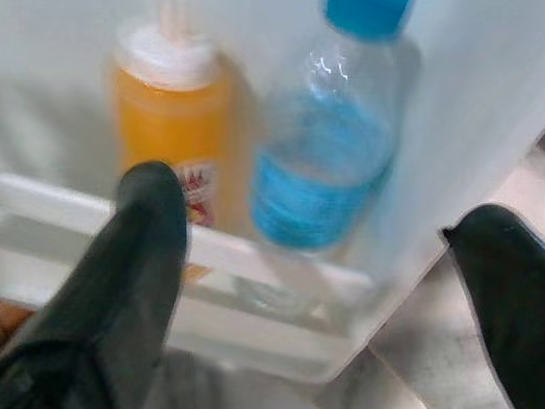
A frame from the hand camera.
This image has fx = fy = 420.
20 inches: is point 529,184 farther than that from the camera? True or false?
true
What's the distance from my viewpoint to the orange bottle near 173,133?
7.2 inches from the camera.
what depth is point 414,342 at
I'd say 24.5 inches.
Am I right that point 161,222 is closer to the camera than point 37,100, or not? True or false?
true
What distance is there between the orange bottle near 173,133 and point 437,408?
I'd say 22.3 inches.
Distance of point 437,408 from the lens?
Around 22.4 inches.
